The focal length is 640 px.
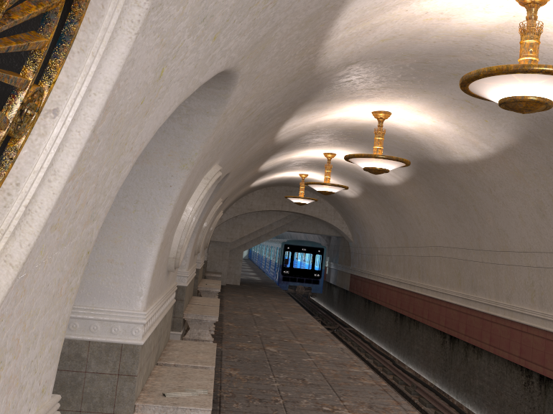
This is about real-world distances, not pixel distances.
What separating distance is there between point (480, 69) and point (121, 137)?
3.18 metres

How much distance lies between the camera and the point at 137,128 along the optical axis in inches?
92.4

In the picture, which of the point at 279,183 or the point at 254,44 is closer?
the point at 254,44

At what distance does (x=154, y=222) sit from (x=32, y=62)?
3.98m

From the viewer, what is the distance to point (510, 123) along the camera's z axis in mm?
8076

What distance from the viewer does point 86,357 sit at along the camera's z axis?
5062 mm

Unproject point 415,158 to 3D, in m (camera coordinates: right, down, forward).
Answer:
(2.65, -0.93, 12.02)

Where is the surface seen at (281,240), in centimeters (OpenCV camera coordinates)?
(25, 173, 3358)

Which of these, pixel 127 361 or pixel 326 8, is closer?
pixel 326 8

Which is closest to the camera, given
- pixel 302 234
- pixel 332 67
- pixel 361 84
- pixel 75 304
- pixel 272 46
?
pixel 272 46

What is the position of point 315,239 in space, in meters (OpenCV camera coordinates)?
(2.09, 1.71, 33.95)

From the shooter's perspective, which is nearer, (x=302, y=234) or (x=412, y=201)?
(x=412, y=201)

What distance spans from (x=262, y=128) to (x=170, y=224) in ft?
8.94

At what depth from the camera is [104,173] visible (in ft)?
7.12

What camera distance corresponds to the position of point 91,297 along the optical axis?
5094 millimetres

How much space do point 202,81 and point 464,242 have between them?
10.7 metres

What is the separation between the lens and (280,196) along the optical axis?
2390 centimetres

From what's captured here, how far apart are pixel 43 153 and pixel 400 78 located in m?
6.73

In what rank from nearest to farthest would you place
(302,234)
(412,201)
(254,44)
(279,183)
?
(254,44)
(412,201)
(279,183)
(302,234)

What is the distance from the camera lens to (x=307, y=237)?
37037 mm

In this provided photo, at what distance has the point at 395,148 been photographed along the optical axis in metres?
12.0

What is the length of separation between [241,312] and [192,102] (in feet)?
41.6

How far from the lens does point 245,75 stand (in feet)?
13.4
